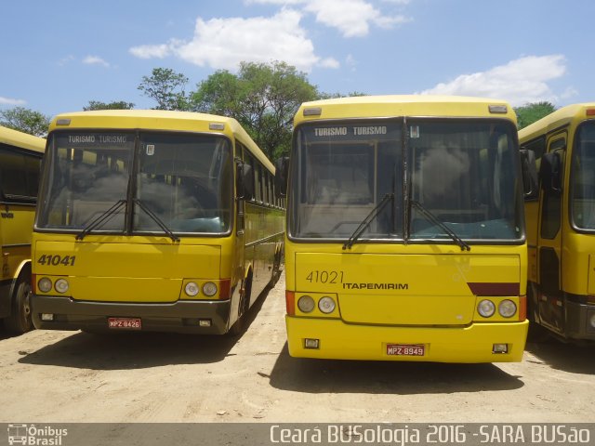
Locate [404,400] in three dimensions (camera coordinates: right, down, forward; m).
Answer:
(1.08, 1.79, 5.79)

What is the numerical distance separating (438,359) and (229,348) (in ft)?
11.0

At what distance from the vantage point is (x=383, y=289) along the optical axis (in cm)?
598

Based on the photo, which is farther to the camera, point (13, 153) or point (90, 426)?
point (13, 153)

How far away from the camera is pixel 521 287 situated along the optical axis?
5938 millimetres

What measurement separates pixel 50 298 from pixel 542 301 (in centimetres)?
648

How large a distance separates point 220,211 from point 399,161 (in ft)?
8.01

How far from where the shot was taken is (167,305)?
7.15 meters

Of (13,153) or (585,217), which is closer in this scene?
(585,217)

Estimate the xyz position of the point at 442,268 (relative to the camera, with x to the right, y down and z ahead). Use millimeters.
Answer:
(1497, 464, 5926)

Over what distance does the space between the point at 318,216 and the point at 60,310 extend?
11.5 feet

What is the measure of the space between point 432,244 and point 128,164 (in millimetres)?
3917

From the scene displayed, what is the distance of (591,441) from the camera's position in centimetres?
467

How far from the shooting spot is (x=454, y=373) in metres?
6.85

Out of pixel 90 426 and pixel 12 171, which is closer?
pixel 90 426

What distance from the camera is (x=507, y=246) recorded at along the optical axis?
5.95 m

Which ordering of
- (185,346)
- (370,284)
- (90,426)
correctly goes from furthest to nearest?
(185,346), (370,284), (90,426)

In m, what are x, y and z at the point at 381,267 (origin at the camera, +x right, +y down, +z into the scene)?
(0.87, 0.46, 5.96)

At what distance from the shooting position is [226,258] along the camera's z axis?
23.9 ft

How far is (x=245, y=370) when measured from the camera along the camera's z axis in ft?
23.2

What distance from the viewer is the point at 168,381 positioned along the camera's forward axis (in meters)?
6.56

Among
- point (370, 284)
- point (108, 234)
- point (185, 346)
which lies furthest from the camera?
point (185, 346)

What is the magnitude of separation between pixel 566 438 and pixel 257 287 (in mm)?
6952
